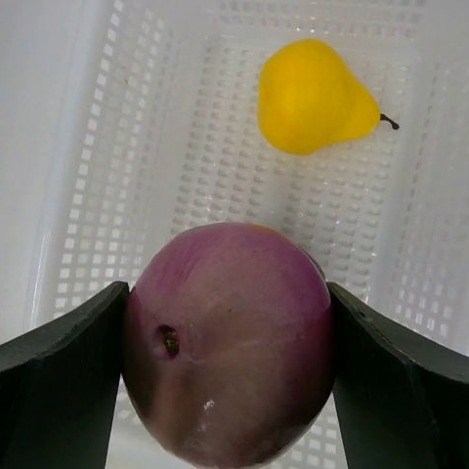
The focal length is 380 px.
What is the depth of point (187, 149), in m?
0.327
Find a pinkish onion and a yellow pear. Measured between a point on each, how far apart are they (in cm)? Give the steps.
Pinkish onion: pixel (228, 342), depth ~ 10.1 cm
Yellow pear: pixel (311, 98), depth ~ 24.3 cm
Offset across the image ~ 12.7 cm
Depth offset = 24.3 - 10.1 = 14.2 cm
Distance = sqrt(offset across the image**2 + depth offset**2) = sqrt(12.7**2 + 14.2**2) = 19.1 cm
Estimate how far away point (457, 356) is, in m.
0.083
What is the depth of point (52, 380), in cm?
8.3
